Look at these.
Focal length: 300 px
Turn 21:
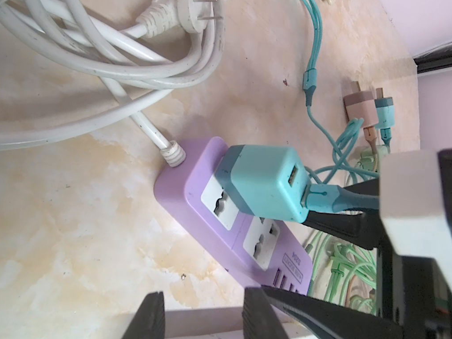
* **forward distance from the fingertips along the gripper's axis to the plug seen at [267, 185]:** 2.8 in
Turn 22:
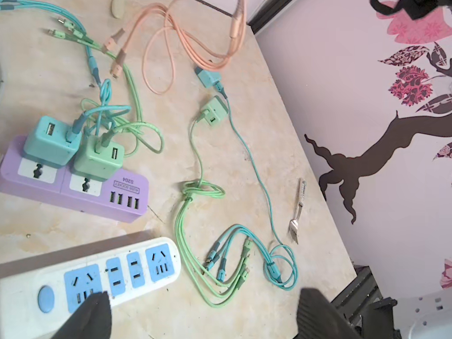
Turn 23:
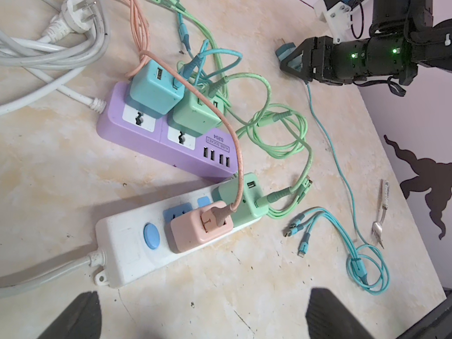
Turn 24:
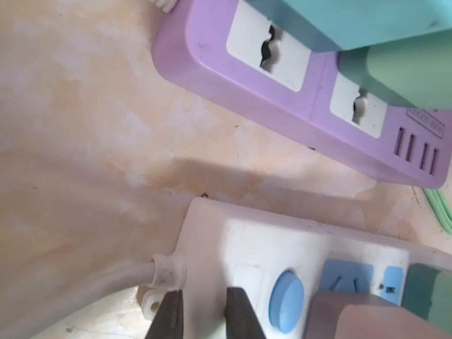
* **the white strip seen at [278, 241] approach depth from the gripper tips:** 0.8 in
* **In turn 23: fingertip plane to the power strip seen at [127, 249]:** 4.5 in
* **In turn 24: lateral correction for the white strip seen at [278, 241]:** 1.1 in to the right
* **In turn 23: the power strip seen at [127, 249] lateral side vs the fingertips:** left
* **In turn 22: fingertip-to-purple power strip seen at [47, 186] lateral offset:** 6.0 in to the left
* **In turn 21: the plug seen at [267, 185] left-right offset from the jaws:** 1.4 in to the right
